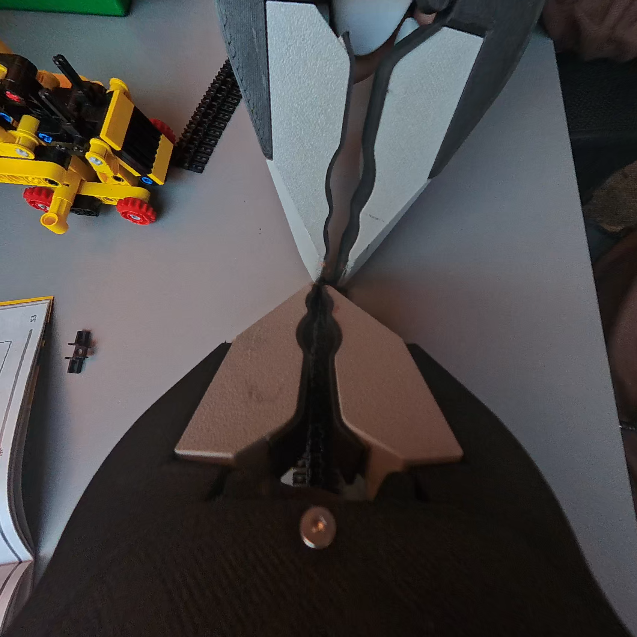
What's the depth of the surface at (80,21) in this frame (inches)? Just the number.
Answer:
7.8
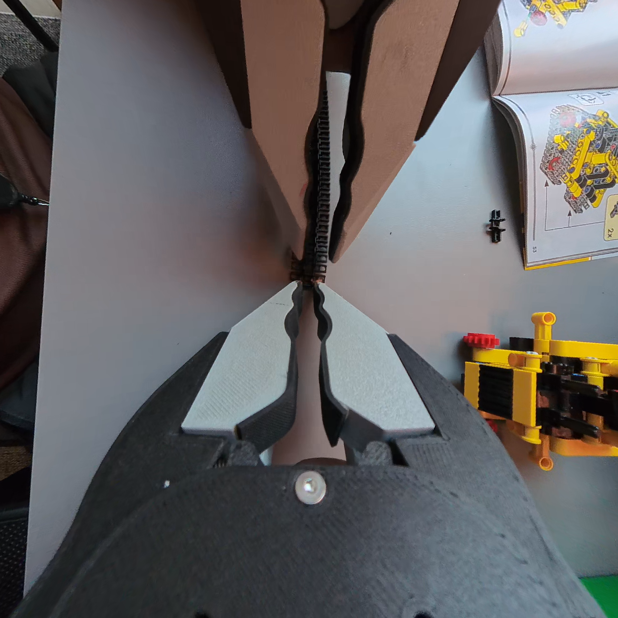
What's the depth of the surface at (9,411) in this frame (inches)? Just the number.
Answer:
9.0
